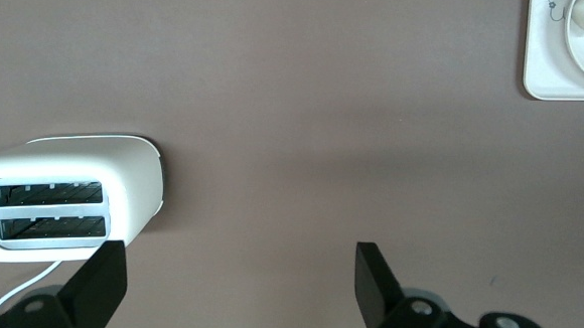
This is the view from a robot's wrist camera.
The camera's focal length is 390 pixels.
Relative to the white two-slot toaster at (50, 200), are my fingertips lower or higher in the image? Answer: lower
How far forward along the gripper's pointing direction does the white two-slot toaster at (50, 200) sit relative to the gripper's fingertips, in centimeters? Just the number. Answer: 30.3
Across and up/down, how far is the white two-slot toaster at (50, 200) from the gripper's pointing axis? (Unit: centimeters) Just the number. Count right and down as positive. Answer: (-25.1, 6.6)
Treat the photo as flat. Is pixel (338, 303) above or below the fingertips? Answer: below
